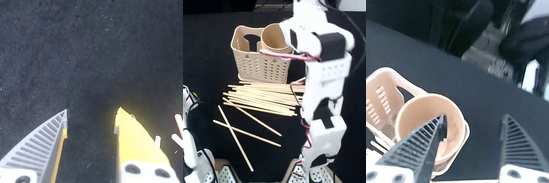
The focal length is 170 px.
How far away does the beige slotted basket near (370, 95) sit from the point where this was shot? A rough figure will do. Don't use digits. twenty-six centimetres
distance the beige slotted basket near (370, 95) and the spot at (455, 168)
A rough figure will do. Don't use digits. twenty centimetres
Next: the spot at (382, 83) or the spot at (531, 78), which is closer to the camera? the spot at (382, 83)
